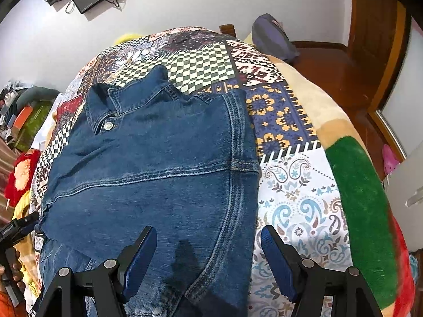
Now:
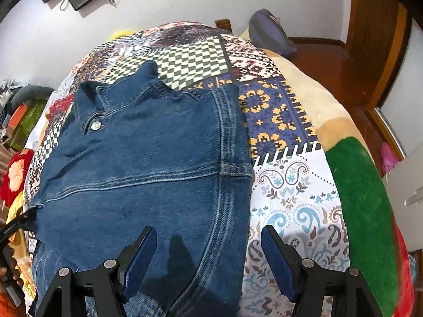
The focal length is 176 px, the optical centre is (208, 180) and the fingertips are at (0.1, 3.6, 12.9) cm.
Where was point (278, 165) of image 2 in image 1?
[282, 162]
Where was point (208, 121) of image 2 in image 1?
[219, 122]
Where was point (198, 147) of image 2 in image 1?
[209, 146]
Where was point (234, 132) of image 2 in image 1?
[243, 133]
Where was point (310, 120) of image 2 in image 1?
[311, 122]
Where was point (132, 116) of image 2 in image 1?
[144, 118]
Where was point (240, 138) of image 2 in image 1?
[248, 138]
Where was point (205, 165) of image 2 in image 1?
[217, 162]
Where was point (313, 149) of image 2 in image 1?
[314, 147]
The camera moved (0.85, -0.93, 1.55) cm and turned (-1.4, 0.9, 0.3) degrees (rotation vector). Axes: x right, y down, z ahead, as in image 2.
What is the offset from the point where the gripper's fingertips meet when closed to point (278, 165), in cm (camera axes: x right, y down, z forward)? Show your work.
Match in image 1: (282, 162)
Lens distortion: small
Corrected for the turn = (282, 162) rotated by (1.4, -0.9, -0.3) degrees = (279, 157)
Parallax in y = 157 - 165 = -8 px, too small to triangulate
Depth ≈ 15.7 cm
Right of the camera ≈ 6.6 cm
Down from the camera ≈ -1.4 cm
From the fingertips = (right, down, depth) - fingertips = (6.6, -1.4, 15.7) - (0.1, 3.6, 12.9) = (6.5, -5.0, 2.8) cm
Between the fingers? no
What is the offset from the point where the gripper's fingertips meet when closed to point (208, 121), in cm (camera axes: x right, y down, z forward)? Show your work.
Match in image 1: (219, 122)
Lens distortion: small
Corrected for the turn = (219, 122) rotated by (1.4, -0.9, -0.3) degrees = (216, 117)
Parallax in x = 216 - 208 = 8 px, too small to triangulate
Depth ≈ 17.6 cm
Right of the camera ≈ 0.0 cm
Down from the camera ≈ -6.2 cm
From the fingertips = (right, down, depth) - fingertips = (0.0, -6.2, 17.6) - (0.1, 3.6, 12.9) = (-0.1, -9.8, 4.7) cm
Between the fingers? no
